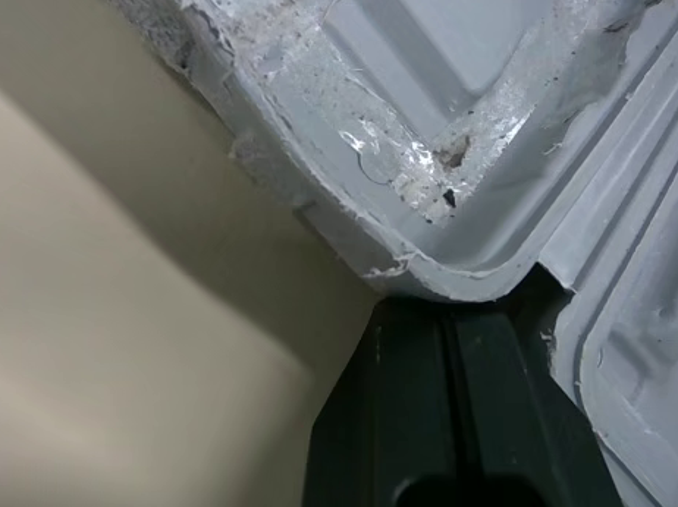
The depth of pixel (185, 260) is 90 mm.
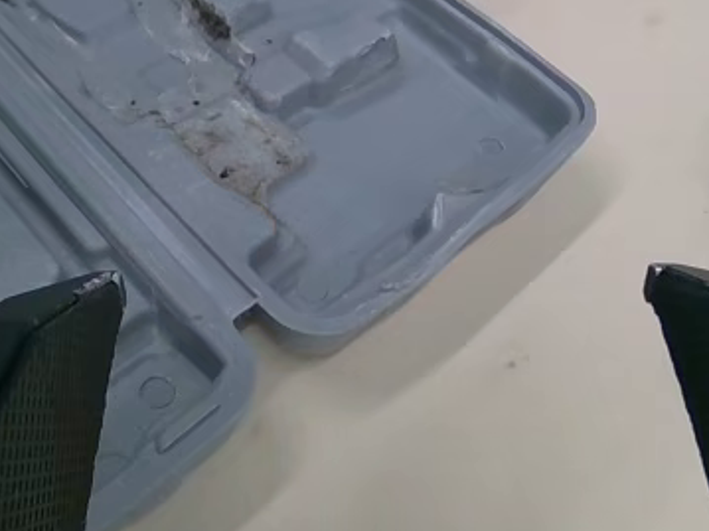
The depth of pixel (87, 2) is 242 mm.
